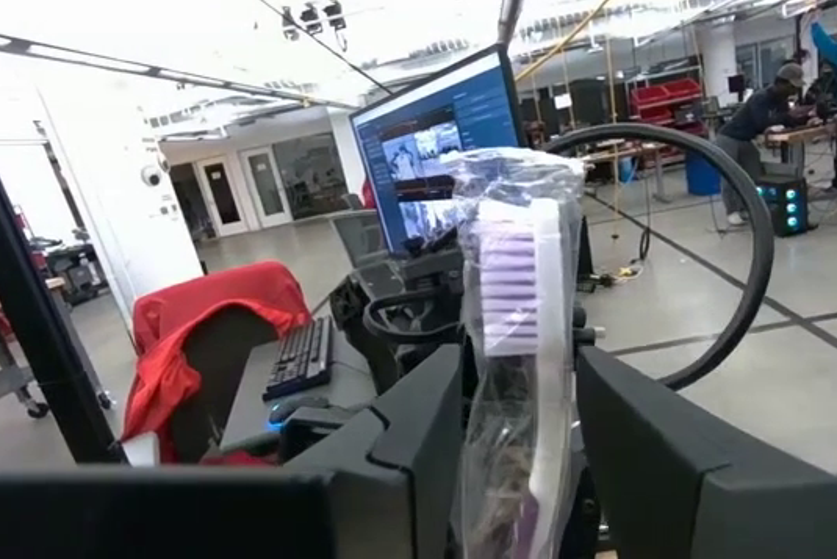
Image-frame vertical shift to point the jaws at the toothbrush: Up.
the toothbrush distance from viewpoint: 104mm.
